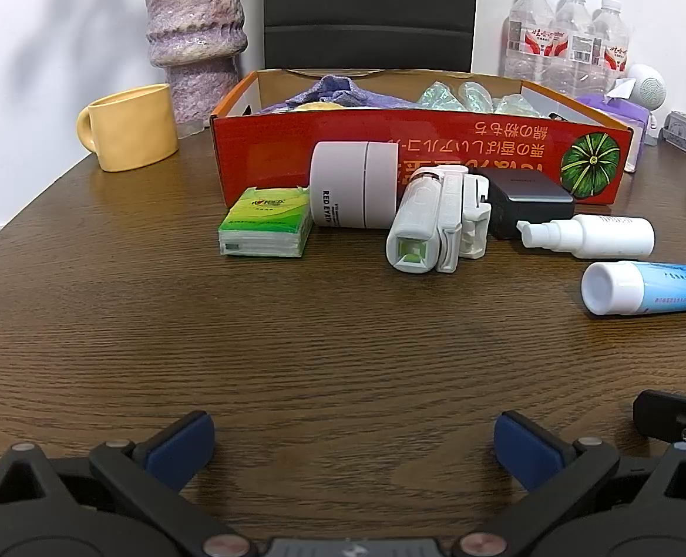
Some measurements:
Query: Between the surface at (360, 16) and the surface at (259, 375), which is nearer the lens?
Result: the surface at (259, 375)
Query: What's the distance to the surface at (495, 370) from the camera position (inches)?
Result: 6.9 inches
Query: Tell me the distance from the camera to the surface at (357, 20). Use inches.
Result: 17.9 inches
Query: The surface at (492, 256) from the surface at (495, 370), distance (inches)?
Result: 3.8 inches
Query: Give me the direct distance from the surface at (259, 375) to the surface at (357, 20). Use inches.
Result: 17.5 inches
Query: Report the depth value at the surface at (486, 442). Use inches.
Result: 5.7 inches
